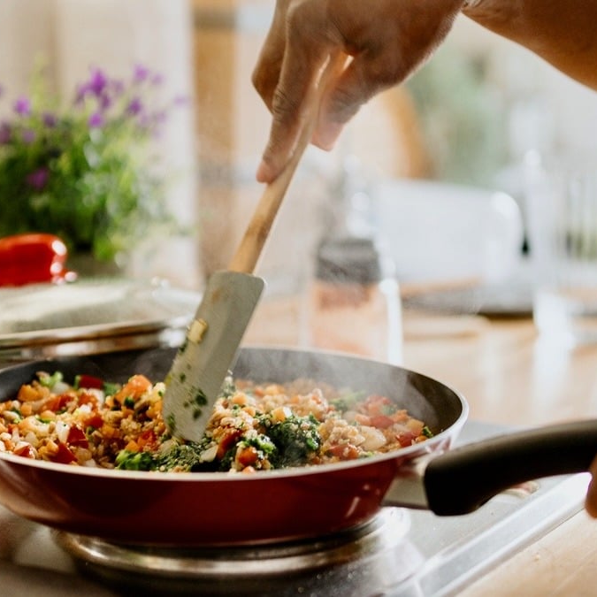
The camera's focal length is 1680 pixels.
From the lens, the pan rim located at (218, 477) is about 82.3 centimetres away.
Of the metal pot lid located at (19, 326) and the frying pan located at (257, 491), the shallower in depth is the frying pan.
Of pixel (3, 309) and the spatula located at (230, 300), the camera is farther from pixel (3, 309).
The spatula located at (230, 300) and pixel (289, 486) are 13.4 centimetres apart.
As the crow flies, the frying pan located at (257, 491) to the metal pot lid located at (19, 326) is 31.0 centimetres.
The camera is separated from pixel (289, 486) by 82.8 centimetres.
